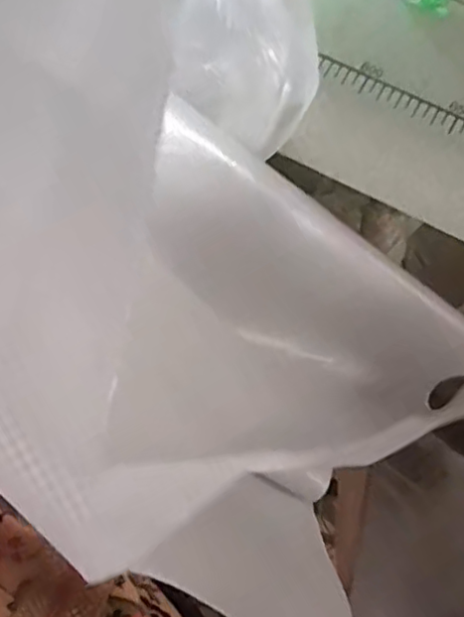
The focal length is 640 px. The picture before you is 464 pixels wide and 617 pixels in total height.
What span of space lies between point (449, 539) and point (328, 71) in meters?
0.659

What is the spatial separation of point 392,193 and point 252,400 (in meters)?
0.161

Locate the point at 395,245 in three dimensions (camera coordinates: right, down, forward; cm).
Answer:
(12.8, -4.9, 49.8)

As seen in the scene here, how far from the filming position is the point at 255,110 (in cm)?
32.1

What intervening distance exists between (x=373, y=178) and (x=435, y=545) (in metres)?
0.611

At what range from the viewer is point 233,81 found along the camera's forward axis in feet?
1.035

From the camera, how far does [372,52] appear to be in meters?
0.336

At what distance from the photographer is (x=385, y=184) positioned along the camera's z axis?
33.5cm

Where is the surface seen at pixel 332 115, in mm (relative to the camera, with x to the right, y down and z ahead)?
(51, -98, 328)

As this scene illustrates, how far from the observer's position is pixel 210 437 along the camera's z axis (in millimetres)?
413

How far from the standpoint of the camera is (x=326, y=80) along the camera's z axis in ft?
1.088

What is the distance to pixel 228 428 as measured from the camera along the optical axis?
41.5 cm

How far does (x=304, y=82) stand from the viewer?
32.0cm

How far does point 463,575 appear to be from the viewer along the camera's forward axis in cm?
76.2

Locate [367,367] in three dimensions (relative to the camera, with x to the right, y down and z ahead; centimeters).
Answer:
(9.1, 4.0, 42.4)
